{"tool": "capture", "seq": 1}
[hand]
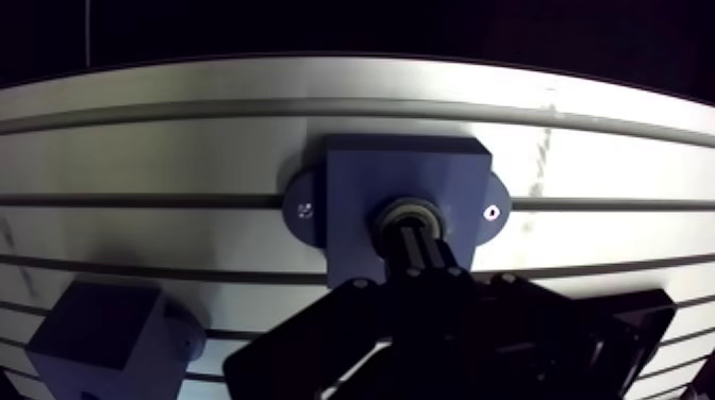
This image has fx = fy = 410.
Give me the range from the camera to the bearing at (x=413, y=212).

179 millimeters

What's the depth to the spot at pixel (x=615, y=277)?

242 millimeters

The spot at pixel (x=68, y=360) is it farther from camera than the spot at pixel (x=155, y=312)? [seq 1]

no

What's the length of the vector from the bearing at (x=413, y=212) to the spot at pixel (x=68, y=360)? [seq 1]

200 millimeters

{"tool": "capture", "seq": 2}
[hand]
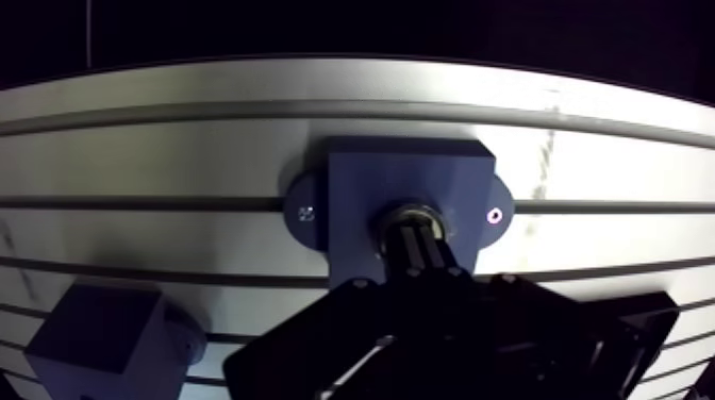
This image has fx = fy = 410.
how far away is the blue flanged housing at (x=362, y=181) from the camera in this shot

176 millimeters

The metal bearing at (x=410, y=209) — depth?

178 millimeters

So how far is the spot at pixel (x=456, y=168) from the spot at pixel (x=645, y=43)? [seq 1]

147 millimeters

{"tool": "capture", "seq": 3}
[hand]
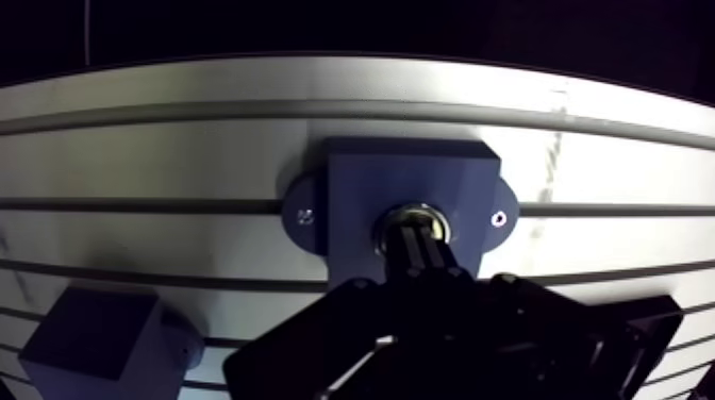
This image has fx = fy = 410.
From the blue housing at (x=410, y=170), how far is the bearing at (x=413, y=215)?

20 millimeters

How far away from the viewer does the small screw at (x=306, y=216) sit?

193 millimeters

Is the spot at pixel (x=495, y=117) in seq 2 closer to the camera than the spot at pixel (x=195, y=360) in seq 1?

yes

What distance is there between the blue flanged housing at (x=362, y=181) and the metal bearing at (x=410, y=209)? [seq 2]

24 millimeters

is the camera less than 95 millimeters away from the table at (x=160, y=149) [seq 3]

no

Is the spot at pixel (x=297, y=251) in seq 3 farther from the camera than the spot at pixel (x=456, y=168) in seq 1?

yes

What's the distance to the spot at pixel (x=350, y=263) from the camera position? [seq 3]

187 millimeters

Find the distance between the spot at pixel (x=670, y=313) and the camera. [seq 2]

242 millimeters

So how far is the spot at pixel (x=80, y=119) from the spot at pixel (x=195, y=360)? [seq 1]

173 millimeters

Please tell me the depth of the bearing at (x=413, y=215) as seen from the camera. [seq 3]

173 millimeters

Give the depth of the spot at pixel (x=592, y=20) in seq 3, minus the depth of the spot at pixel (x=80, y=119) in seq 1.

-26 millimeters

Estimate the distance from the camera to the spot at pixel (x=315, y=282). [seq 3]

231 millimeters

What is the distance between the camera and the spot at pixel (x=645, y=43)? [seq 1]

175 millimeters

